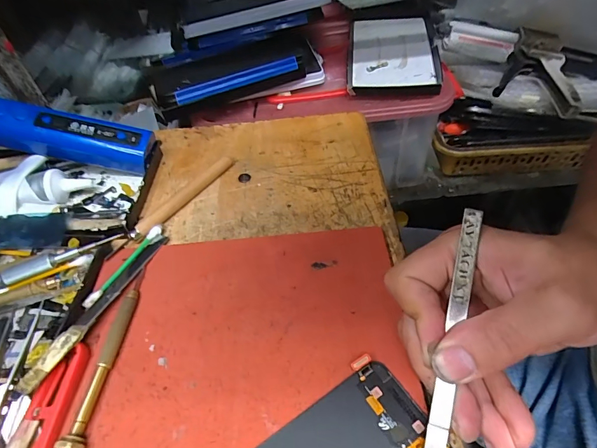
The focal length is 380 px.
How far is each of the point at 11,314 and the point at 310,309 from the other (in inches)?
7.63

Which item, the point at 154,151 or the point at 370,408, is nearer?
the point at 370,408

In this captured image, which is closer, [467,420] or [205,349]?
[467,420]

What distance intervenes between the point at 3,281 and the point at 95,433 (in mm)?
126

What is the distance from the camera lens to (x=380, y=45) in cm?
47.5

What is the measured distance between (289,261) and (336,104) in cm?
24.9

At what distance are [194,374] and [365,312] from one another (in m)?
0.106

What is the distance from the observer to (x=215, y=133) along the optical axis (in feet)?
1.188

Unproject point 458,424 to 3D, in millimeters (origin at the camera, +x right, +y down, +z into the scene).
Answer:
(72, 90, 175)

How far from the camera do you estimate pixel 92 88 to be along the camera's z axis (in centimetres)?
57.5

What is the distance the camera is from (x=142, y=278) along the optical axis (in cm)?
25.8

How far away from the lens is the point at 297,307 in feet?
0.780

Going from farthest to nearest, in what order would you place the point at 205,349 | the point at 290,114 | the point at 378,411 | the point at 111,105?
the point at 111,105 → the point at 290,114 → the point at 205,349 → the point at 378,411

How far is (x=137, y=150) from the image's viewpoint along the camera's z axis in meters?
0.306

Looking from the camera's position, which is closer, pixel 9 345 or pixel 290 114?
pixel 9 345

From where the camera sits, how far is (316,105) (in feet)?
1.448

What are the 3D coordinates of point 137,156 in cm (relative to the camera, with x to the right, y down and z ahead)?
(-13.3, -5.6, 30.8)

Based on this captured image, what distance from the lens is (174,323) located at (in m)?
0.236

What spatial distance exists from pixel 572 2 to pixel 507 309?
0.476 m

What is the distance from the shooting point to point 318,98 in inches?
17.51

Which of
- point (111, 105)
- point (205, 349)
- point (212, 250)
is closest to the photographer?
point (205, 349)

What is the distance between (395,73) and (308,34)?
0.495ft

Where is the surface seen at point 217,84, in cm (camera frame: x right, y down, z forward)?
(-8.4, -14.5, 38.3)
